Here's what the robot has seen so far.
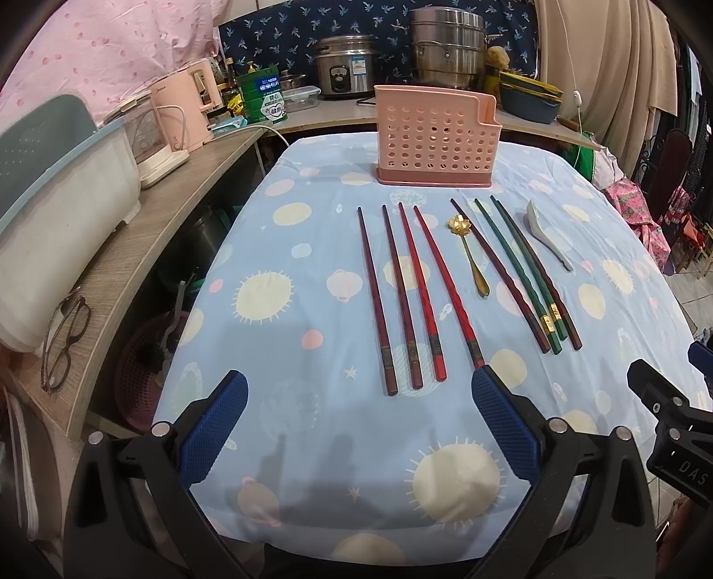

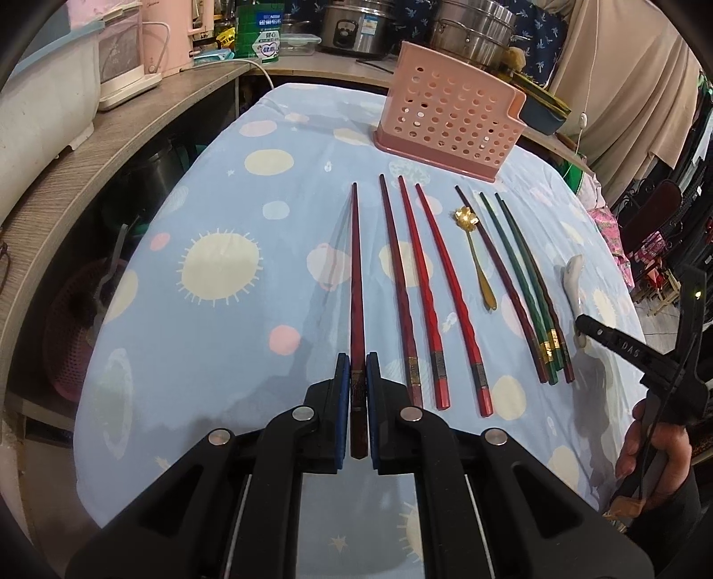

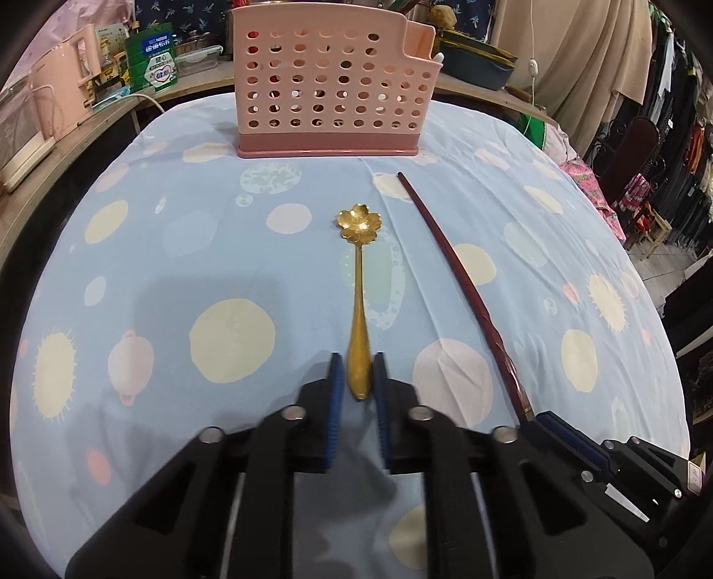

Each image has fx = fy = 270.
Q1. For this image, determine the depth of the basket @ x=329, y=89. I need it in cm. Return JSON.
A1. {"estimate_cm": 18.2}

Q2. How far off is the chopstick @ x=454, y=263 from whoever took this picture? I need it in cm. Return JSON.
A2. {"estimate_cm": 16.9}

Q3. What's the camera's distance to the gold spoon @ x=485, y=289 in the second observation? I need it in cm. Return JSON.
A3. {"estimate_cm": 22.0}

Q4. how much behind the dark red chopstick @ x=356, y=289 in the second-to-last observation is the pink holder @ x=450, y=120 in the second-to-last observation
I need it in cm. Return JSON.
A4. {"estimate_cm": 7.7}

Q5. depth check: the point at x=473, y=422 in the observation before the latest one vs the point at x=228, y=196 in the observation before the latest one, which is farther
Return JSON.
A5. {"estimate": "point at x=228, y=196 in the observation before the latest one"}

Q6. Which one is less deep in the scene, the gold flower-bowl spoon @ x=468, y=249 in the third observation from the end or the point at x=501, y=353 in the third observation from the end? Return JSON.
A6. {"estimate": "point at x=501, y=353 in the third observation from the end"}

